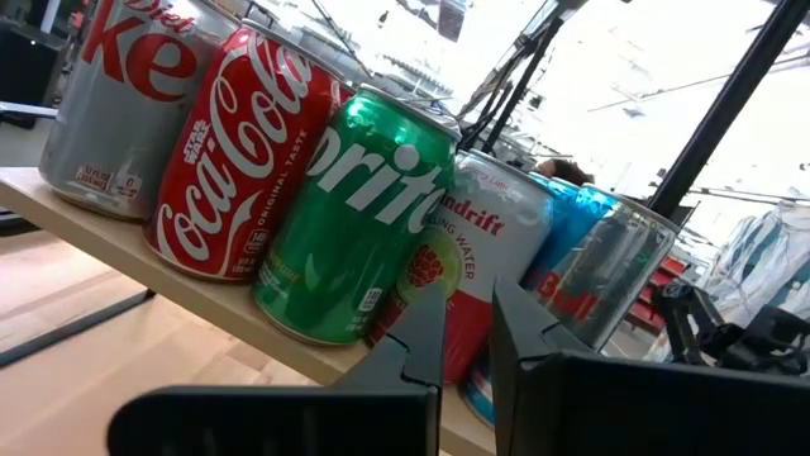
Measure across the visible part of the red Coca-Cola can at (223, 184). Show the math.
Physical size ≈ 11.8 cm
Endpoints: (182, 267), (294, 46)
Size in the image = sqrt((294 - 182)^2 + (267 - 46)^2) = 248 px
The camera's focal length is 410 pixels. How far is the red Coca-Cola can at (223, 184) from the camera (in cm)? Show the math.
Depth = focal length * physical size / size in the image = 410 * 11.8 / 248 = 19.5 cm
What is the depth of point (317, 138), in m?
0.205
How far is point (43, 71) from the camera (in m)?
2.687
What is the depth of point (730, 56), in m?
3.617
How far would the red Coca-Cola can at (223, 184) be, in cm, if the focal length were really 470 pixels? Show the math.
Depth = focal length * physical size / size in the image = 470 * 11.8 / 248 = 22.4 cm
